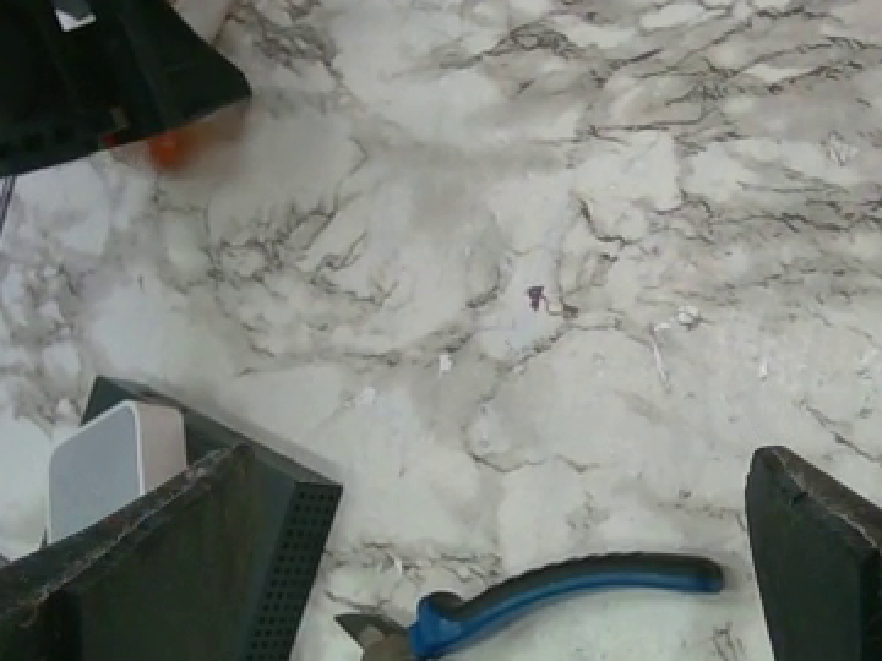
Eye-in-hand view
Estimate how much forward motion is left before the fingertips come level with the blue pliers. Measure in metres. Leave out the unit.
0.049
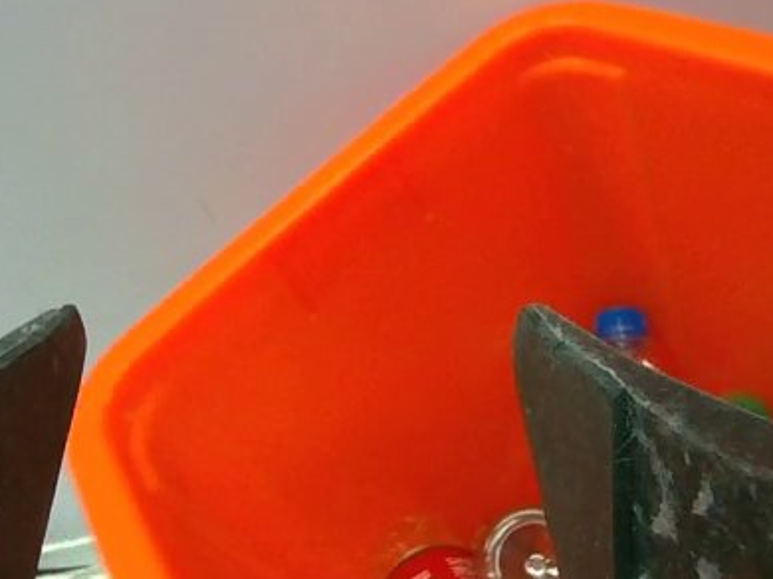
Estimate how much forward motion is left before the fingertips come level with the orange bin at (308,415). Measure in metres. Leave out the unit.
0.089
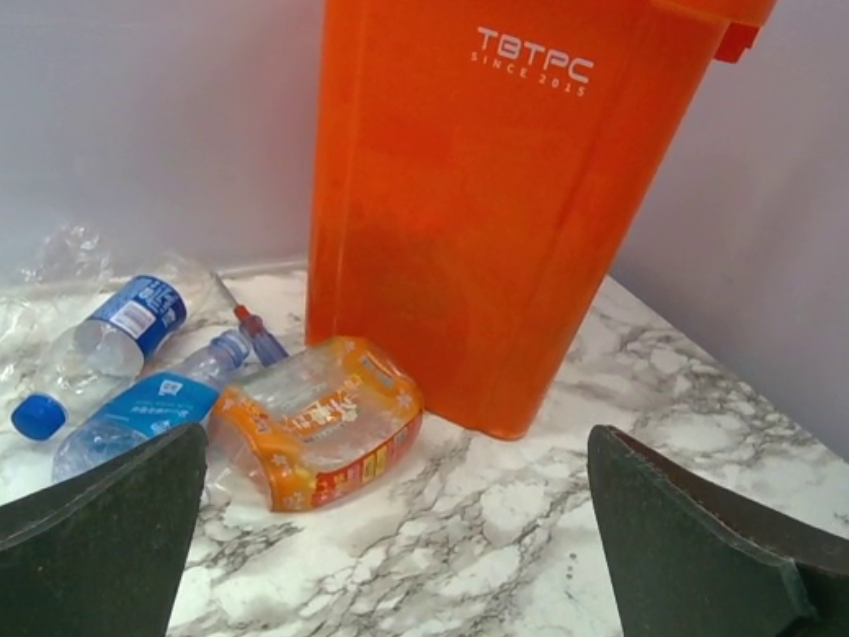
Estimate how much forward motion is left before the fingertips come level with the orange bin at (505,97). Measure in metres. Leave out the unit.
0.310
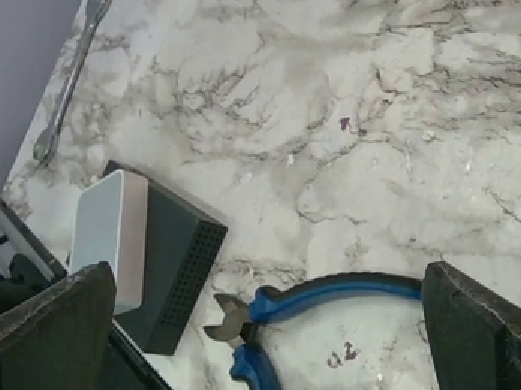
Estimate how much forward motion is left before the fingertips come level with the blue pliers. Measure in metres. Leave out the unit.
0.085
